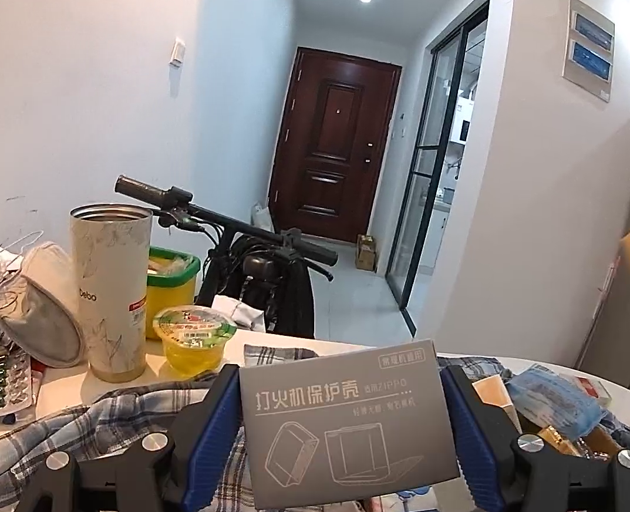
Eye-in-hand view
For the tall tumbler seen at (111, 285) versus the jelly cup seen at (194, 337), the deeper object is the jelly cup.
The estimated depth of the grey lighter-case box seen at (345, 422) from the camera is 95 mm.
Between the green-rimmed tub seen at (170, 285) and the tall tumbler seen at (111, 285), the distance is 100 mm.
